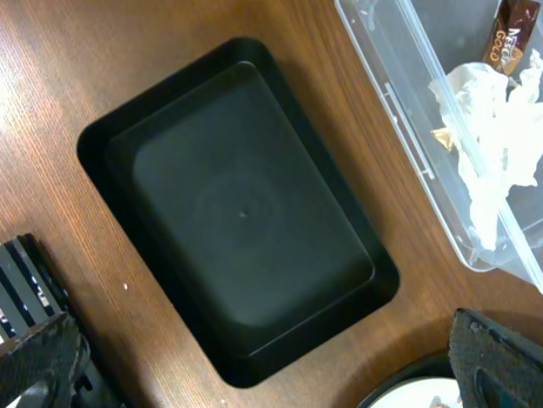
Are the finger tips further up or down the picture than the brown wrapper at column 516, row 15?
The finger tips are further down in the picture.
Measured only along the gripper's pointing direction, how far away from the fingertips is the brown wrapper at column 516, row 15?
Something like 12.7 inches.
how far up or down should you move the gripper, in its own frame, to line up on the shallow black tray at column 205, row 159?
It's 2.2 inches down in the gripper's frame.
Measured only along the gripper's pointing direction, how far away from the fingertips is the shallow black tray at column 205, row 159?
Something like 10.6 inches.
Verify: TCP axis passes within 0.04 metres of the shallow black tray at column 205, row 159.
no
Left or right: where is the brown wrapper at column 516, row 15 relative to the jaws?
Confirmed: right.
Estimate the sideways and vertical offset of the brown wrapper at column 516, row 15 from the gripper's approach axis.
Move 9.2 inches right and 2.7 inches up.
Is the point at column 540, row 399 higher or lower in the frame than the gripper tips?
The point at column 540, row 399 is lower in the frame.
